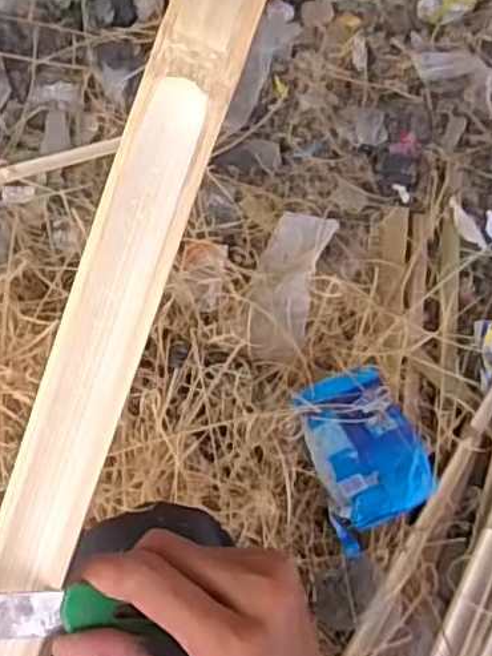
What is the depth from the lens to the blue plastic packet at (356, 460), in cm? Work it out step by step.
Edge pixels: (334, 375), (393, 521)
Actual size across the line of sight ~ 19.9 cm
Size in pixels = sqrt((393 - 334)**2 + (521 - 375)**2) = 157 px
Focal length ~ 750 px
Distance from the camera = focal length * actual size / size in pixels = 750 * 19.9 / 157 = 95.1 cm
